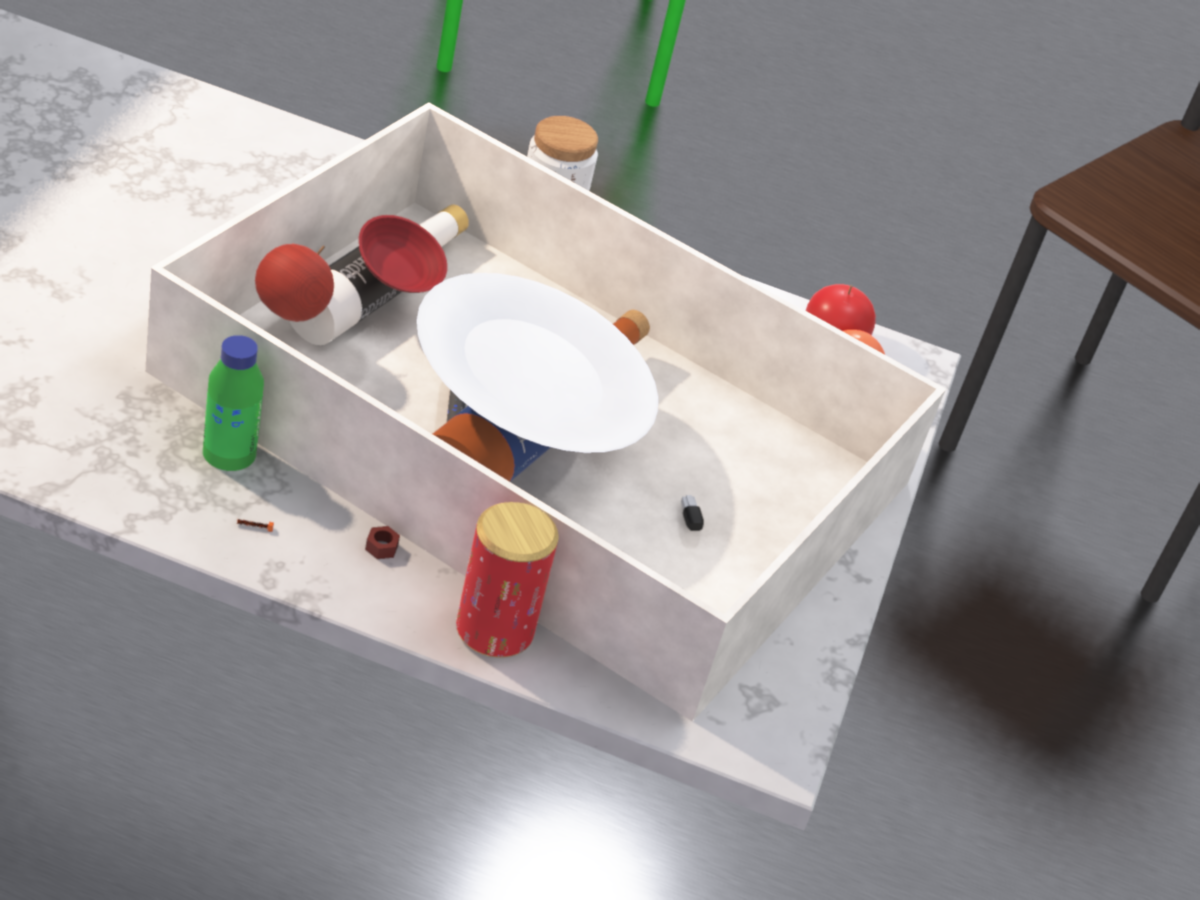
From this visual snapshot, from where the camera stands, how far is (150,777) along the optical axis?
2.35 metres

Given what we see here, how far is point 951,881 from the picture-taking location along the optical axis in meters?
2.46

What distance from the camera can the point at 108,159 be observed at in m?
2.06

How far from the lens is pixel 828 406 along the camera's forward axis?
6.325 feet

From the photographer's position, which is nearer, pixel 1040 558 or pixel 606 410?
pixel 606 410

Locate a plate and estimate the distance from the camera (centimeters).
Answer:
(537, 362), 180.7 centimeters

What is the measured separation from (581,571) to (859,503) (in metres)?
0.29

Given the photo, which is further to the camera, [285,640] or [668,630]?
[285,640]

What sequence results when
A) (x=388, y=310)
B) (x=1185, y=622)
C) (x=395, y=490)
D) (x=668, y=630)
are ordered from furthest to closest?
(x=1185, y=622) > (x=388, y=310) > (x=395, y=490) > (x=668, y=630)

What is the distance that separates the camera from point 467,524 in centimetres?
168.9

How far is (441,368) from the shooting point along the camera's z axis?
1723 millimetres

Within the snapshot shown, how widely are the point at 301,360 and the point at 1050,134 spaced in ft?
8.07

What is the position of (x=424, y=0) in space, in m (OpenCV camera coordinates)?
(-0.327, -0.837, 3.758)

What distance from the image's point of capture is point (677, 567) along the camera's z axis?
177.8cm

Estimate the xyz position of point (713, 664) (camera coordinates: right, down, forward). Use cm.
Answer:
(9.0, 17.1, 160.9)

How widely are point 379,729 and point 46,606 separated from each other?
1.460ft

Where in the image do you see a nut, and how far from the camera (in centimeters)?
[382,536], 173.1 centimeters

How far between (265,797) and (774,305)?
2.946 ft

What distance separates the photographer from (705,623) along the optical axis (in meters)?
1.59
